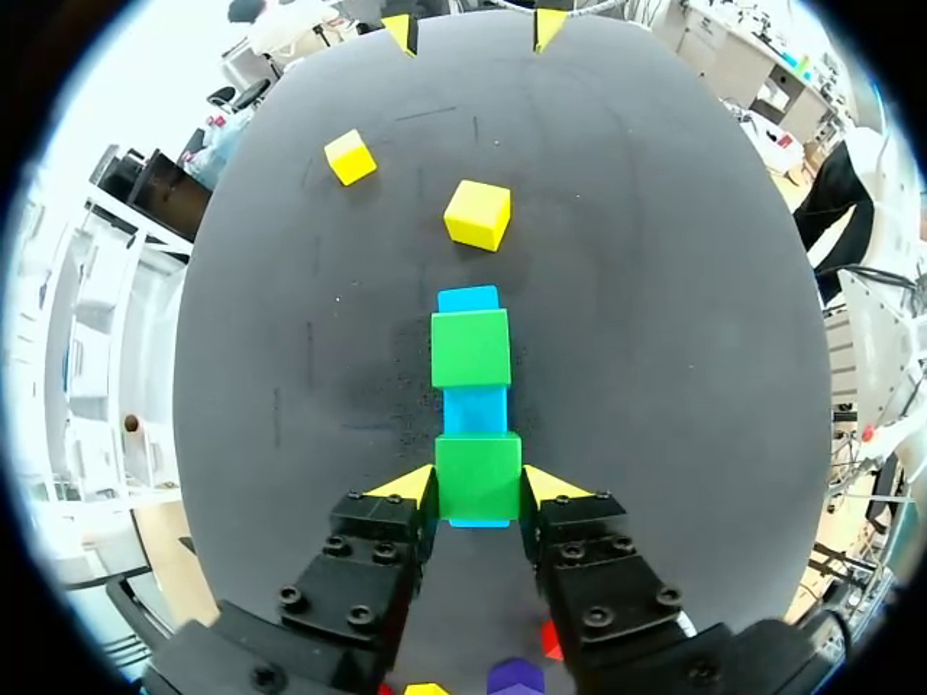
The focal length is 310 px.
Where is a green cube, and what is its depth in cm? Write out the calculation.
Location: (471, 355)
Edge pixels: (432, 349), (509, 347)
Size in the image = sqrt((509 - 432)**2 + (349 - 347)**2) = 77 px
True size ~ 3.0 cm
Distance from the camera = focal length * true size / size in the image = 310 * 3.0 / 77 = 12.1 cm
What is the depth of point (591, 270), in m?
0.178
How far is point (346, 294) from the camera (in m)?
0.192
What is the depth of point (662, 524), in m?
0.148
